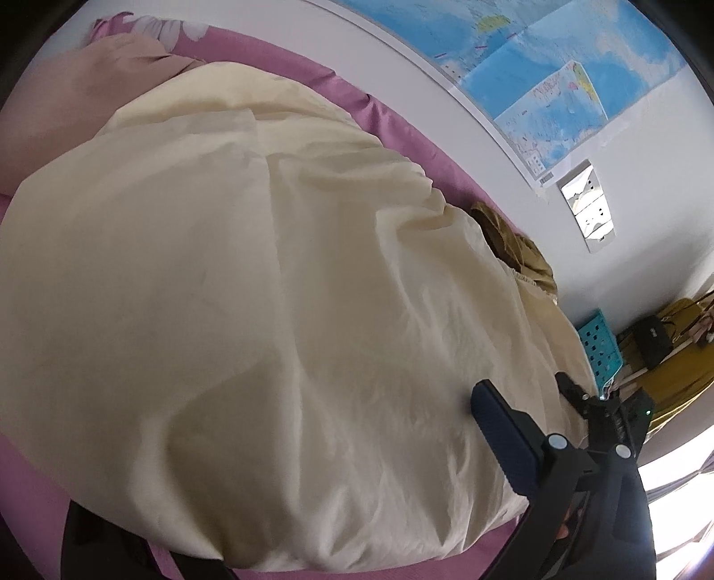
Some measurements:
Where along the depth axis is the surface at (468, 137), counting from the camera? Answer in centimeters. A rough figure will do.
30 cm.

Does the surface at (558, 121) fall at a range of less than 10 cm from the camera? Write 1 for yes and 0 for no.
0

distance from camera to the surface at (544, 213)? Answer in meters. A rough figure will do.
0.39 m.

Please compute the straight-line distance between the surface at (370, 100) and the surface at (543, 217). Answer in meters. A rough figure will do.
0.35 m.

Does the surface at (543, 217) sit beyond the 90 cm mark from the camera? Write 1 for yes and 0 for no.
0

